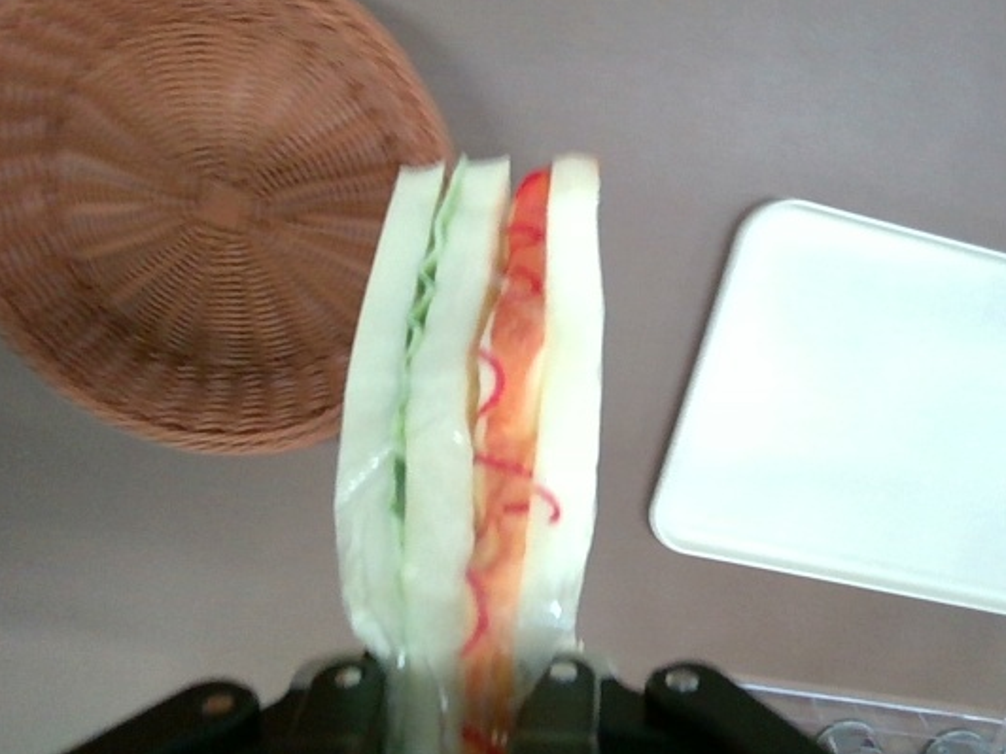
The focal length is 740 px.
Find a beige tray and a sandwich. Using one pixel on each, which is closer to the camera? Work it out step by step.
Beige tray: pixel (923, 412), depth ≈ 51.9 cm
Sandwich: pixel (477, 460), depth ≈ 12.5 cm
Comparison: 12.5 < 51.9
Closer to the camera: sandwich
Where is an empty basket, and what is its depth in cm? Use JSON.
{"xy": [167, 186], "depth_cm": 44.5}
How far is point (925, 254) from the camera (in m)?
0.486
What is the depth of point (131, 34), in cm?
41.8
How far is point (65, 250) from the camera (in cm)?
45.4
